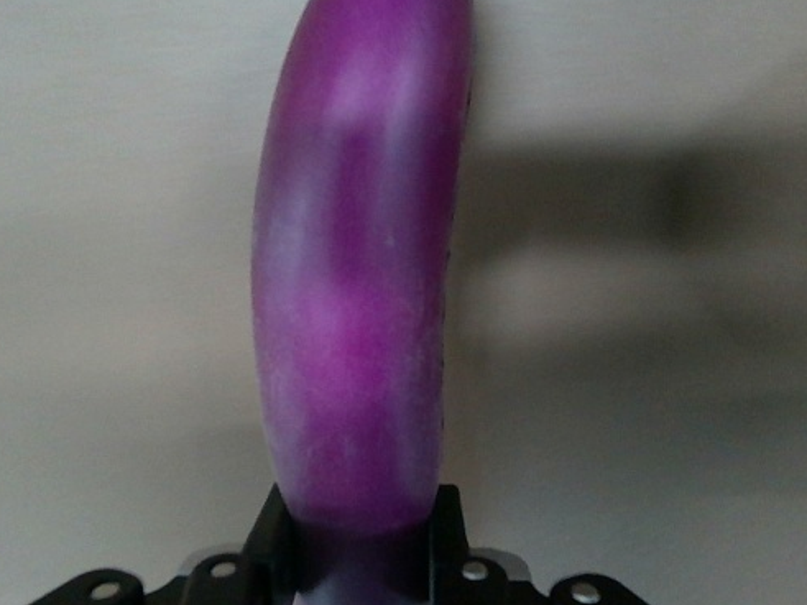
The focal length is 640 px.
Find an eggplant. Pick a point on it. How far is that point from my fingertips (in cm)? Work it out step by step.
Where the fingertips would meet: pixel (364, 519), depth: about 16.4 cm
Eggplant: pixel (354, 206), depth: about 10.9 cm
Ahead = object depth - fingertip depth = 10.9 - 16.4 = -5.5 cm
Right of the fingertips: about 0.2 cm
Down from the fingertips: about -7.5 cm
Distance = sqrt(ahead^2 + right^2 + down^2) = sqrt((-5.5)^2 + 0.2^2 + (-7.5)^2) = 9.3 cm
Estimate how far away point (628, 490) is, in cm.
18.7
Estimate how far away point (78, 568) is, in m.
0.23
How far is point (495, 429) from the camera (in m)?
0.19
